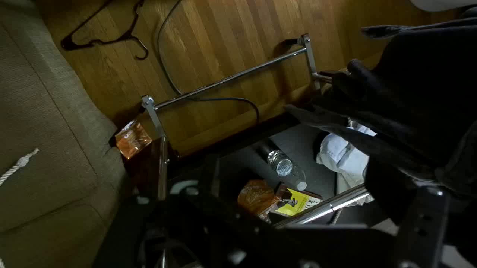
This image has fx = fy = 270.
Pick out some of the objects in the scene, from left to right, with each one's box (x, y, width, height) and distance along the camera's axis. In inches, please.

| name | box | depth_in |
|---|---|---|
| beige couch | [0, 0, 127, 268] | 29.7 |
| white rope | [0, 148, 39, 120] | 26.1 |
| black clothes hanger | [61, 0, 88, 60] | 40.7 |
| orange plastic wrapper | [115, 120, 37, 40] | 45.4 |
| orange plastic wrapper | [237, 180, 42, 43] | 32.5 |
| clear plastic bottle | [267, 150, 40, 41] | 33.2 |
| yellow book | [271, 183, 51, 33] | 37.4 |
| white cloth | [316, 120, 60, 85] | 35.1 |

